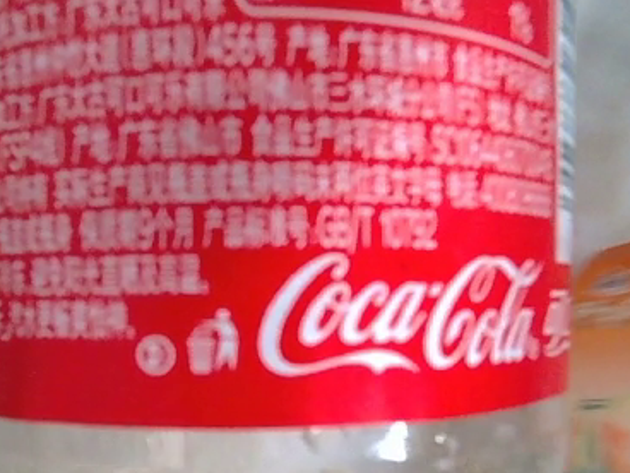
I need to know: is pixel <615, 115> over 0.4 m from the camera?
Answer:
no
